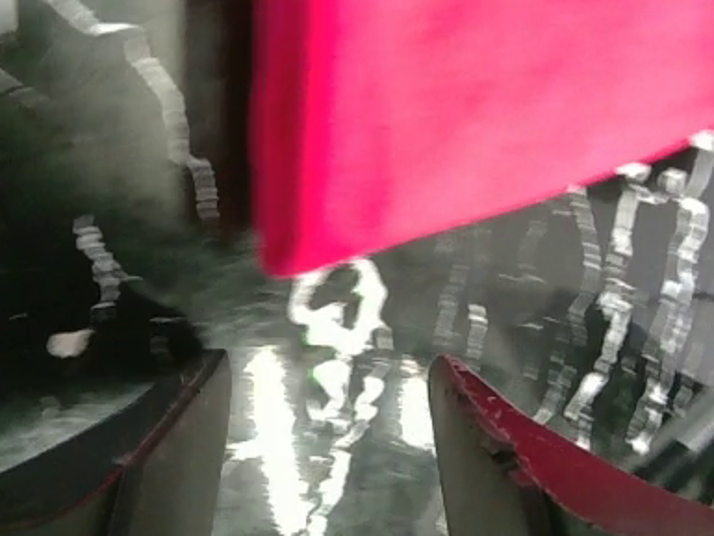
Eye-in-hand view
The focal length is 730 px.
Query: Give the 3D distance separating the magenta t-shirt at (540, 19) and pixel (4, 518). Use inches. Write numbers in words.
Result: five inches
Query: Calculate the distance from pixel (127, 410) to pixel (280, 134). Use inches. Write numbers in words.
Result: two inches
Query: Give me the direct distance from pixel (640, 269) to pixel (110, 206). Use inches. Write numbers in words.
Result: eight inches
